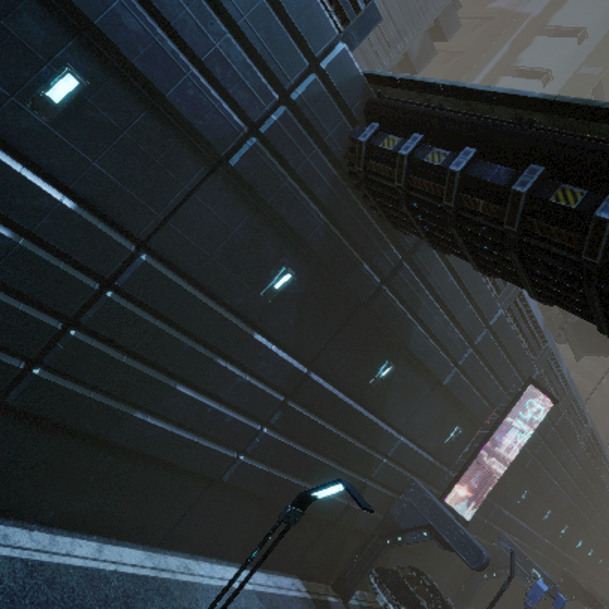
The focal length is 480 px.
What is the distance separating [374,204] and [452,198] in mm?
3000

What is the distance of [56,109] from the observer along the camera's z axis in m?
7.70

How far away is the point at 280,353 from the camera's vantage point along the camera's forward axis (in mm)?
12595

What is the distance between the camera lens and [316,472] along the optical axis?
1568 centimetres

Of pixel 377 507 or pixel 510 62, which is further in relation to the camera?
pixel 510 62

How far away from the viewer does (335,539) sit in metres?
18.5

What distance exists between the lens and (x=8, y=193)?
778 centimetres

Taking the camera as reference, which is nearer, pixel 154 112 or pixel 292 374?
pixel 154 112

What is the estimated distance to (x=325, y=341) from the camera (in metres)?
13.6

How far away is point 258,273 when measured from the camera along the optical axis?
11.3 meters

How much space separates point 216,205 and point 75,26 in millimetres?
3931

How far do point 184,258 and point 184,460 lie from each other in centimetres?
525

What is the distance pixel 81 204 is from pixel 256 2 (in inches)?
191

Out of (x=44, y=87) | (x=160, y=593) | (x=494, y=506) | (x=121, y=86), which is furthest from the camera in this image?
(x=494, y=506)

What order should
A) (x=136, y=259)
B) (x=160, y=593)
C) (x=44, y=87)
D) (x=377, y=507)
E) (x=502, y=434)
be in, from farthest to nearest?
(x=502, y=434) → (x=377, y=507) → (x=160, y=593) → (x=136, y=259) → (x=44, y=87)

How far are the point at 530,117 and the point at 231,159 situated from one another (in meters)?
5.66

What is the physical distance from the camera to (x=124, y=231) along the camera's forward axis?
9444 mm

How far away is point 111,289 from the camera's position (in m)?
9.65

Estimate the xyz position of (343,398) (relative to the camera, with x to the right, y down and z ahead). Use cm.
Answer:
(122, 274, 1481)

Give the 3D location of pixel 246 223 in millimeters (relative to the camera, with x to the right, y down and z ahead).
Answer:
(-1259, -1817, 10502)

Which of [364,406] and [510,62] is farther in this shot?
[510,62]

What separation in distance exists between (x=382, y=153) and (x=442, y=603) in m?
19.5

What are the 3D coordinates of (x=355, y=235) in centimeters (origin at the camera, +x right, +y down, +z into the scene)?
(133, -180, 1207)
